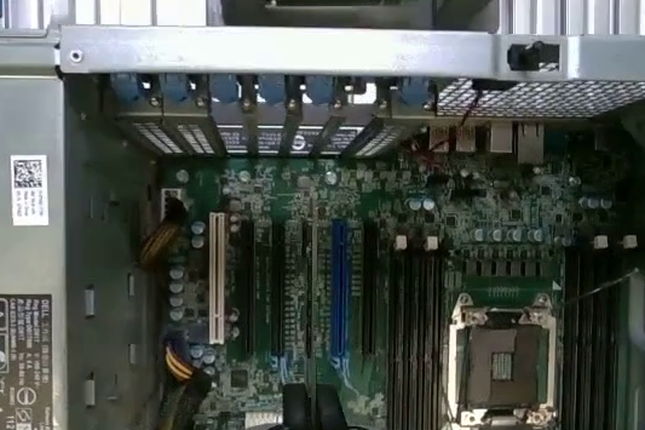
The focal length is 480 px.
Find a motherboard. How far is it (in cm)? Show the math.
Position in the image: (402, 280)
Edge pixels: (165, 296), (611, 314)
Apparent size = √((611 - 165)² + (314 - 296)²) = 446 px
Physical size ≈ 31.1 cm
Depth = focal length × physical size / apparent size = 480 × 31.1 / 446 = 33.5 cm
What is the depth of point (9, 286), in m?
0.174
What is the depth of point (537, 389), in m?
0.330
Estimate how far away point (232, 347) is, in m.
0.326
